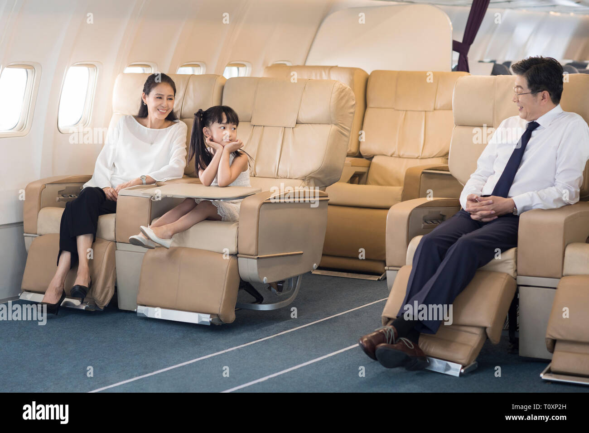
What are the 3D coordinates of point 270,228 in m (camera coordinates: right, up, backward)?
(-0.14, -0.07, -3.73)

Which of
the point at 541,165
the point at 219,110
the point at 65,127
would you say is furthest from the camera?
the point at 65,127

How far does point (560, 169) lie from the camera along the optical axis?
3439mm

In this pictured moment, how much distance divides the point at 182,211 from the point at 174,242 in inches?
7.6

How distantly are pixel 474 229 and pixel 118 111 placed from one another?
282 cm

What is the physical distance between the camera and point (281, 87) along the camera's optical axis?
456 cm

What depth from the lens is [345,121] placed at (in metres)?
4.37

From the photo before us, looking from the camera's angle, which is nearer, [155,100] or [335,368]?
[335,368]

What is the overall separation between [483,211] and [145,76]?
2.74m

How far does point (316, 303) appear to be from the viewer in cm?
444

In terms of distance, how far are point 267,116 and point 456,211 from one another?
4.86ft

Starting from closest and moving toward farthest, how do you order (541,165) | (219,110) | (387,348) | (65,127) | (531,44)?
(387,348)
(541,165)
(219,110)
(65,127)
(531,44)

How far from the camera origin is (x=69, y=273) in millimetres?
4219

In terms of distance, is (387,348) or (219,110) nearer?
(387,348)

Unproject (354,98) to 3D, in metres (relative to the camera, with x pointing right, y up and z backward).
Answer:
(0.40, 0.79, -4.42)

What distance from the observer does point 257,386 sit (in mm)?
3008

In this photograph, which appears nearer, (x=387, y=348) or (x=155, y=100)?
(x=387, y=348)

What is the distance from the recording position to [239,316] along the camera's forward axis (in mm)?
4195

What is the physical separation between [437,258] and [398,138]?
9.48 ft

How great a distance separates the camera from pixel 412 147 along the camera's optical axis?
5.89 meters

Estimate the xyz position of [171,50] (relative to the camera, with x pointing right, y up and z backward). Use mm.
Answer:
(-1104, 1496, -5922)

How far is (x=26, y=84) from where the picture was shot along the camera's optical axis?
15.9ft

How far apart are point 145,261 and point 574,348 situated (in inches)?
94.6
